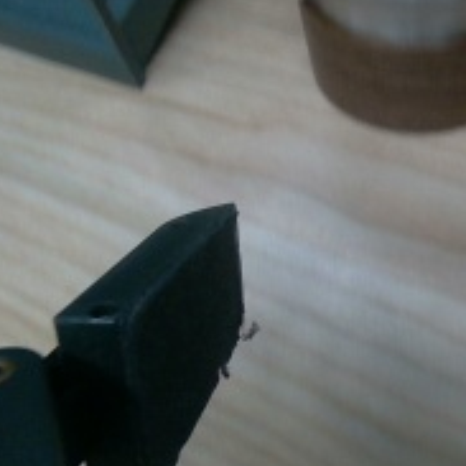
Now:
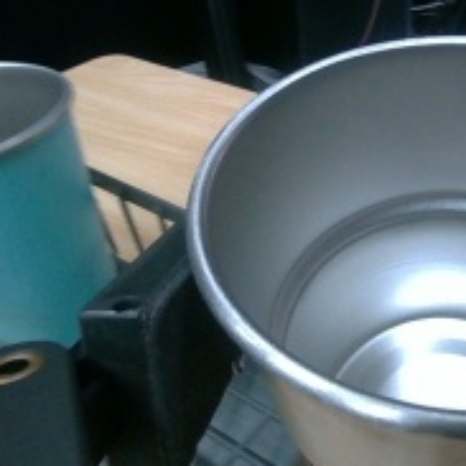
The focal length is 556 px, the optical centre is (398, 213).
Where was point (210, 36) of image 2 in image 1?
out of view
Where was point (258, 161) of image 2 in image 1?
out of view
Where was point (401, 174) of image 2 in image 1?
out of view
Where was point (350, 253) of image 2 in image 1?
out of view
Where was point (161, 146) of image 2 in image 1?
out of view
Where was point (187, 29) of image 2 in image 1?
out of view
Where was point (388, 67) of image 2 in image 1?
out of view
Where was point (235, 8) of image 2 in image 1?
out of view
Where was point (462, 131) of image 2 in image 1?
out of view
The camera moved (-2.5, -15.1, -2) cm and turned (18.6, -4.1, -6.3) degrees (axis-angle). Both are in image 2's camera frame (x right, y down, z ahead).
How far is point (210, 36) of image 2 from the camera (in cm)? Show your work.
Same point in image 1: out of view, so can't triangulate
Depth ≈ 152.2 cm
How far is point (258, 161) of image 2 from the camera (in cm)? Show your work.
Same point in image 1: out of view, so can't triangulate
Depth ≈ 8.8 cm
